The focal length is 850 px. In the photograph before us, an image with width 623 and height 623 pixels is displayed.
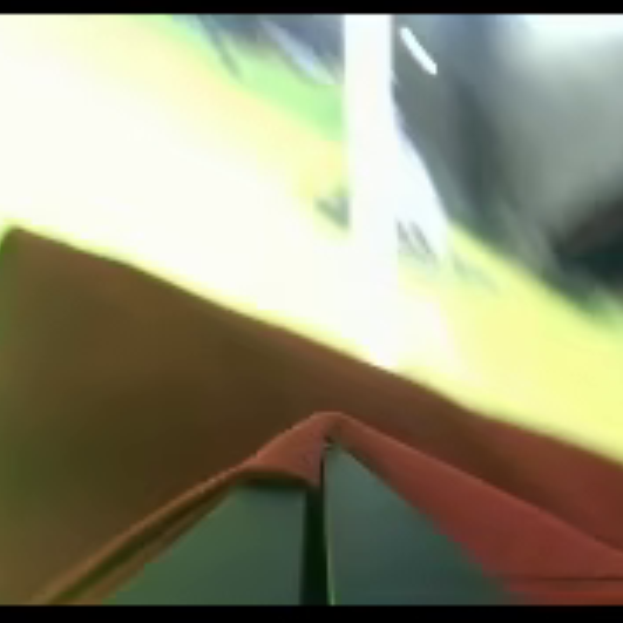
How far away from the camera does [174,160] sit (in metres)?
0.33

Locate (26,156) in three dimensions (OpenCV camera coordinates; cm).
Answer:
(-9.8, -5.3, 28.9)

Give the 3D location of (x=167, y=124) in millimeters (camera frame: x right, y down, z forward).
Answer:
(-57, -74, 333)

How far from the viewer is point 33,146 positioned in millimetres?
291

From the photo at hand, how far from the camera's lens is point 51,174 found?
0.959ft

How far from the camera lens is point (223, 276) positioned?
0.33 m

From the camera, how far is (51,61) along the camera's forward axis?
0.31 metres

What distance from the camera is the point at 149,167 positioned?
321mm

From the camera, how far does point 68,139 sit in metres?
0.30

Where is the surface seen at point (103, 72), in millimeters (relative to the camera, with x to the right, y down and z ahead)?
(-79, -91, 320)

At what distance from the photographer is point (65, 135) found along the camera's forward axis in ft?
0.99

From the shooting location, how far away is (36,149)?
0.958 feet
